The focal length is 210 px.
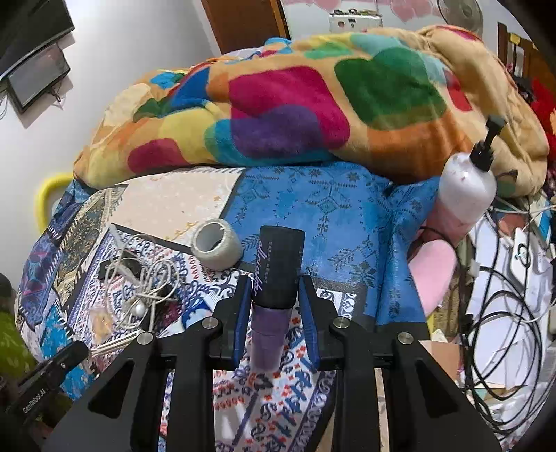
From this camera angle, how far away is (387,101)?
7.91 inches

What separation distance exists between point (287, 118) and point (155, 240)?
206 mm

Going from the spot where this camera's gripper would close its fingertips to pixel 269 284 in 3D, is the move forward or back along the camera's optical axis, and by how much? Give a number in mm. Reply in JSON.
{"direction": "back", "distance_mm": 20}

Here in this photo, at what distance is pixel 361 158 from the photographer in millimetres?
220

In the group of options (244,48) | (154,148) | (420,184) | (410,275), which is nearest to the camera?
(410,275)

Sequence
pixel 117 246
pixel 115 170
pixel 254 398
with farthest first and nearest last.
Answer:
pixel 115 170 → pixel 117 246 → pixel 254 398

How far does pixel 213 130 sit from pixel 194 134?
3.8cm

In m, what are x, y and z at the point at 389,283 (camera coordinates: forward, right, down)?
(0.148, 0.093, 0.042)

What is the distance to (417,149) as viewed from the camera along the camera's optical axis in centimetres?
20.1

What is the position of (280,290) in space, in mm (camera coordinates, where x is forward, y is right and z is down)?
(110, 5, 32)

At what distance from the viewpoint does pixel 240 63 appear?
28.0 cm

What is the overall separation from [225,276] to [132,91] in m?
0.683

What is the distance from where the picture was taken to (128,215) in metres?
0.254

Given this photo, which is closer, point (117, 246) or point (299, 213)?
point (299, 213)

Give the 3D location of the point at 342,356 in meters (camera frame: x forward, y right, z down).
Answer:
(0.064, 0.025, 0.045)

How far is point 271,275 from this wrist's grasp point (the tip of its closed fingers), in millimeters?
24

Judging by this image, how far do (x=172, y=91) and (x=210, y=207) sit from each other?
1.561 feet

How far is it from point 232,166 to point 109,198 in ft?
0.803

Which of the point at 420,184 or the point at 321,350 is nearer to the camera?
the point at 321,350

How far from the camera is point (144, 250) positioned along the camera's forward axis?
20.8 cm

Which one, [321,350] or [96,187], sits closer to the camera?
[321,350]

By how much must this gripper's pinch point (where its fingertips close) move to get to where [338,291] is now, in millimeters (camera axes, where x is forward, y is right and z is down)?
(11, 45, 6)

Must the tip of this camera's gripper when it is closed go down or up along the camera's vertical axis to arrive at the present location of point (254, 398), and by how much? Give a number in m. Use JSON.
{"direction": "down", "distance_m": 0.077}

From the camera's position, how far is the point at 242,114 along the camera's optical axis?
10.51 inches

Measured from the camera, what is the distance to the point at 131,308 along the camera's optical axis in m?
0.163

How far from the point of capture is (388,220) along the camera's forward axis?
17.4 cm

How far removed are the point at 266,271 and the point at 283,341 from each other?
0.151 feet
